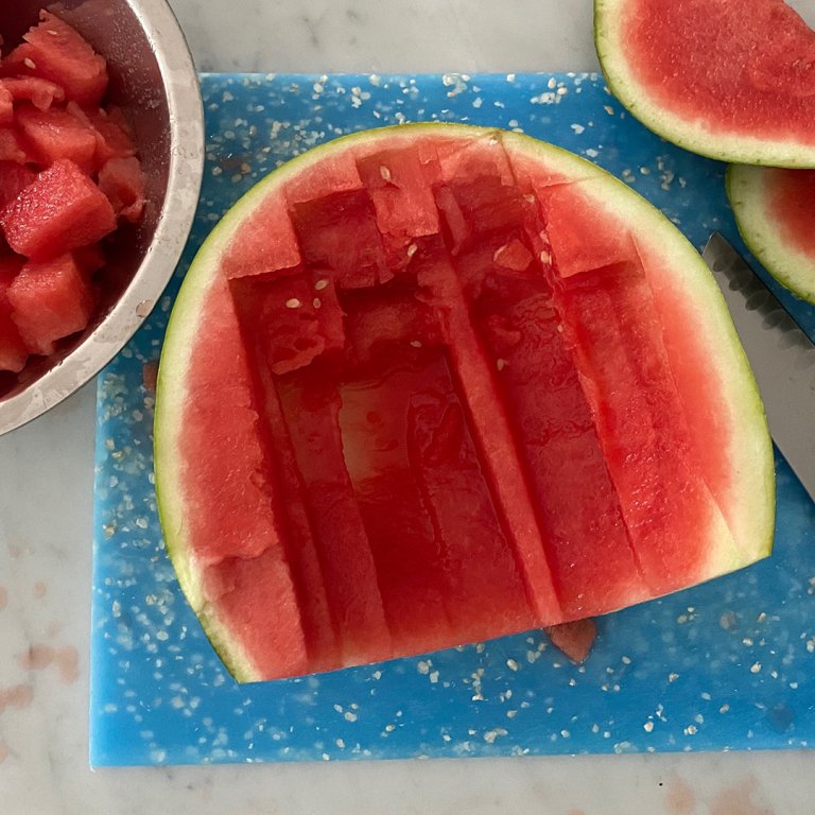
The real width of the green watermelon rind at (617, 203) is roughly 21.1 cm.
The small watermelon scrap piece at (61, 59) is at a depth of 46.9 cm.
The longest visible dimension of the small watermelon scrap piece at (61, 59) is 3.7 cm.
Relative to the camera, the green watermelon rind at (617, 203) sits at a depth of 45.5 cm.
